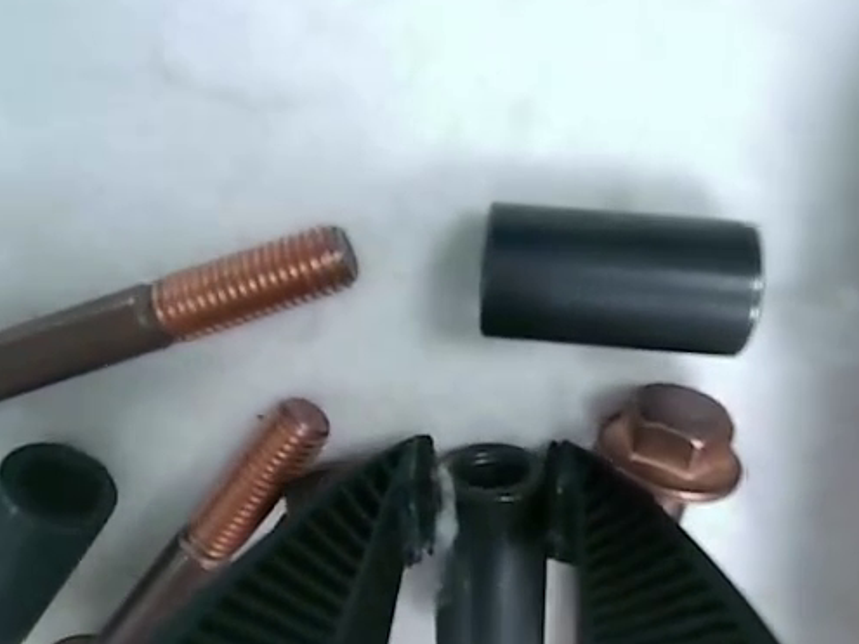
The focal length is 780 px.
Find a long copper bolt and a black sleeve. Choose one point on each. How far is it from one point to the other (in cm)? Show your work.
Long copper bolt: at (141, 322), depth ≈ 11.4 cm
Black sleeve: at (490, 594), depth ≈ 12.7 cm
Offset across the image ≈ 6.7 cm
Depth offset = 12.7 - 11.4 = 1.3 cm
Distance = √(offset across the image² + depth offset²) = √(6.7² + 1.3²) = 6.8 cm
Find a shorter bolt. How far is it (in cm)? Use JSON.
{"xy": [252, 473], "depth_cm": 12.7}
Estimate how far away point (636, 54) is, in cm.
10.5
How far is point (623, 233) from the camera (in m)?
0.10
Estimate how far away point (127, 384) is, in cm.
12.8
